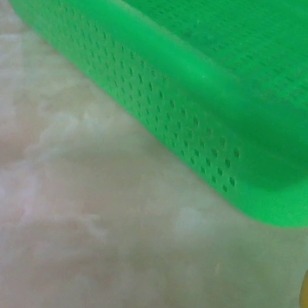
The left/right gap between the gripper fingers and the green basket at (176, 120) measures 0.02 m to the right.
In the gripper's frame, the green basket at (176, 120) sits relative to its pointing line, up or down, at 0.02 m up.
The green basket at (176, 120) has a depth from the camera of 0.16 m.
